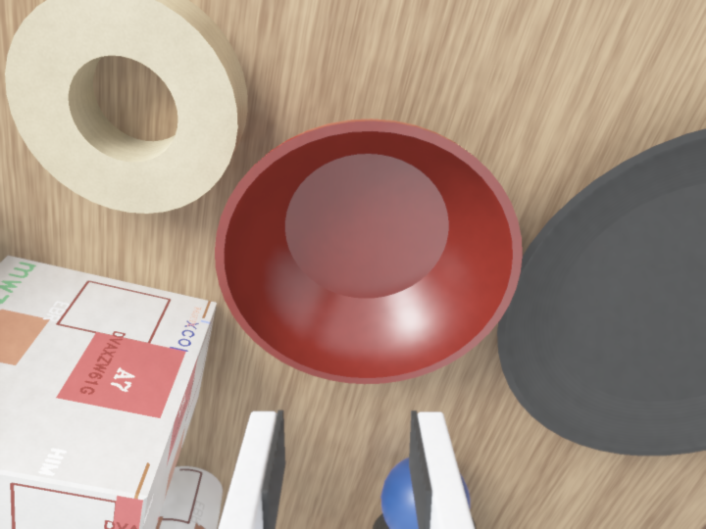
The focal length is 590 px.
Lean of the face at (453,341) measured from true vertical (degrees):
17 degrees
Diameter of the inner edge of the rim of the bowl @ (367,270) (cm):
9.3 cm
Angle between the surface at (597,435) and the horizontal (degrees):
28 degrees
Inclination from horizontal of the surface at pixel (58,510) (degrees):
0 degrees
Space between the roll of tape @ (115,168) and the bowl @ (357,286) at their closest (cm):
0.7 cm
